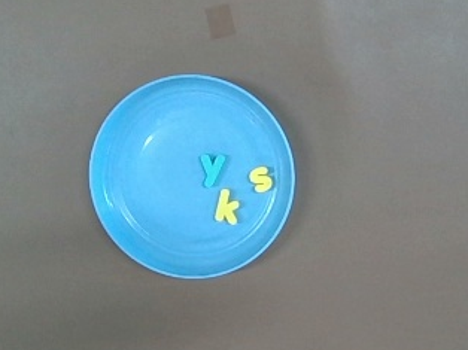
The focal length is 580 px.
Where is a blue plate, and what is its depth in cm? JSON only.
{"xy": [155, 195], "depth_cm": 57.6}
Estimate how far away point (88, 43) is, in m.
0.560
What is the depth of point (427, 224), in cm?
58.4
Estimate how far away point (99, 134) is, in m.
0.545
